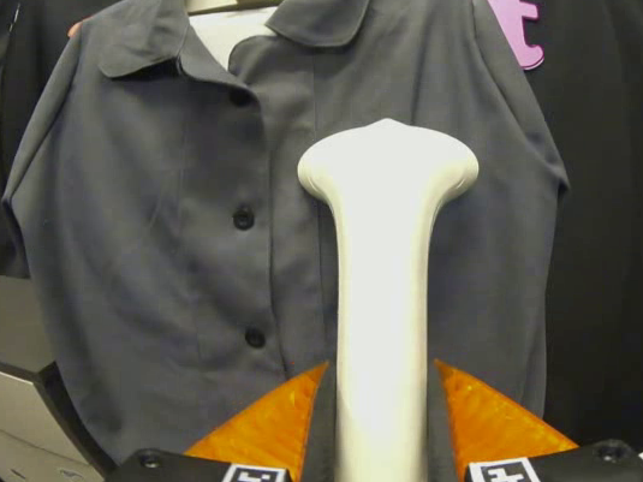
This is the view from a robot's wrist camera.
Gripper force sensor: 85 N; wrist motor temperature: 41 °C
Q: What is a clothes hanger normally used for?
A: It is used to hang up clothes so they keep their shape.
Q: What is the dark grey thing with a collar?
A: A button-up shirt.
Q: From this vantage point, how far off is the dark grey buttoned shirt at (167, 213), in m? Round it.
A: 0.27
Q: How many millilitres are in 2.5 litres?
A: There are 2,500 millilitres in 2.5 litres.
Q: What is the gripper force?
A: 85 N
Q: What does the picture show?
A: A gripper with orange fingers holds a pale T-shaped tool in front of a dark grey shirt that is hanging up.
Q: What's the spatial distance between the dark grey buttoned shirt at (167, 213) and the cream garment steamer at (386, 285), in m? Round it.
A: 0.20
